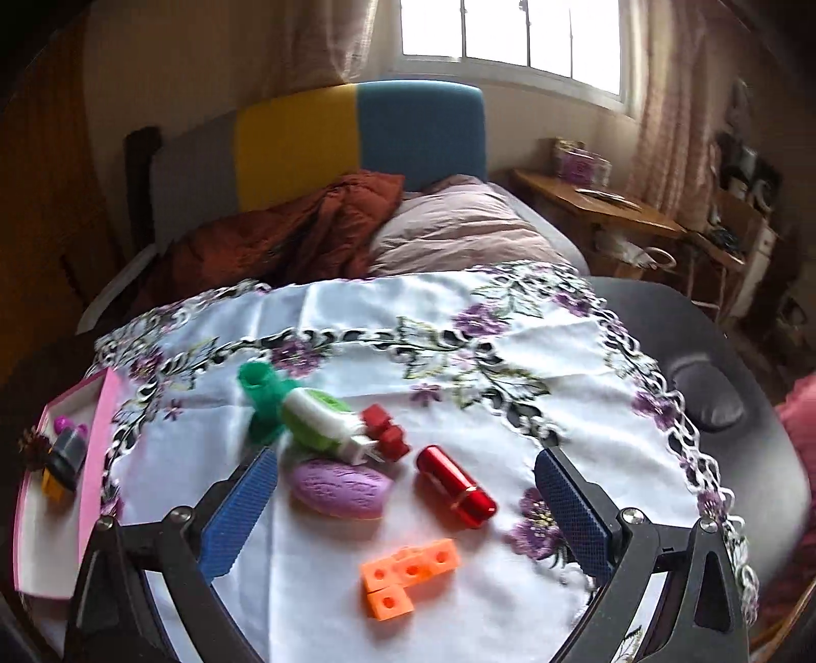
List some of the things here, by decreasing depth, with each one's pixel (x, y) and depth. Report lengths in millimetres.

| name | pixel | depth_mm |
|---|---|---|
| wooden desk | [648, 221] | 685 |
| brown blanket | [327, 233] | 594 |
| red plastic block | [377, 420] | 232 |
| green plastic object | [266, 391] | 231 |
| red plastic block | [391, 445] | 225 |
| purple soap bar | [331, 488] | 196 |
| red cylinder | [464, 496] | 193 |
| orange plastic block | [442, 556] | 166 |
| orange plastic block | [414, 568] | 161 |
| orange plastic block | [379, 575] | 159 |
| orange plastic block | [389, 602] | 145 |

